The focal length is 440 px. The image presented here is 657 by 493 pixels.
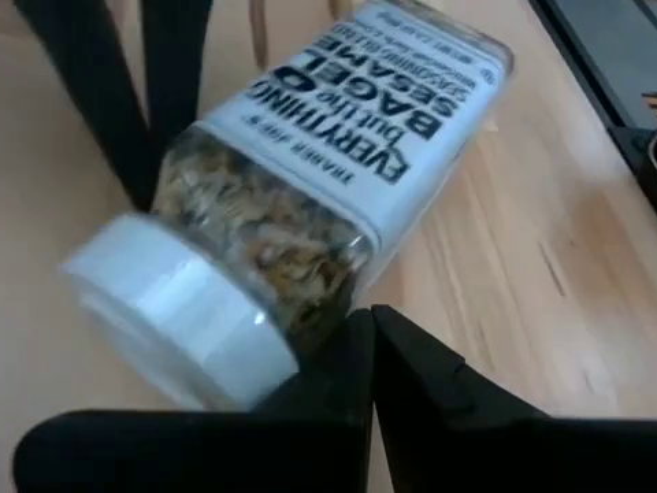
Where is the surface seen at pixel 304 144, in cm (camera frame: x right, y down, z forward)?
(-0.5, -1.9, 8.3)

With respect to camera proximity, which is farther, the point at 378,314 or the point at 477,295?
the point at 477,295

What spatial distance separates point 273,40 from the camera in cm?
15.8

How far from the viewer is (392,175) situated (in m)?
0.08

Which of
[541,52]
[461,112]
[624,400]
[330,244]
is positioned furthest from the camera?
[541,52]

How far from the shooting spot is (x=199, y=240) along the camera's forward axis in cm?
7.4

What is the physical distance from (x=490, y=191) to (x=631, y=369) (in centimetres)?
6.4

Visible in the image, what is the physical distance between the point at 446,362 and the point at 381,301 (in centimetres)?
4.2

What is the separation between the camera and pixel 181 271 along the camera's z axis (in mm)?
70

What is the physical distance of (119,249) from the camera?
0.237 feet

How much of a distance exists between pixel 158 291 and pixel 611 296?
0.423 ft

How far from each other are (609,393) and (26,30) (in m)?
0.20

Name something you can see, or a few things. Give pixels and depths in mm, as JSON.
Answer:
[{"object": "white cap", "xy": [184, 312], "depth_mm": 68}]

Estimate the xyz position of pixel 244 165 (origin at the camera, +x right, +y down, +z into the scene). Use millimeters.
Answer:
(-15, -14, 79)

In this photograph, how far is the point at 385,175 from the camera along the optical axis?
0.269 feet

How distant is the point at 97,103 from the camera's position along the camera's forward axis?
0.288 feet

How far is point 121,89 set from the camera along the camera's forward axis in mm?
88

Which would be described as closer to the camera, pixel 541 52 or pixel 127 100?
pixel 127 100
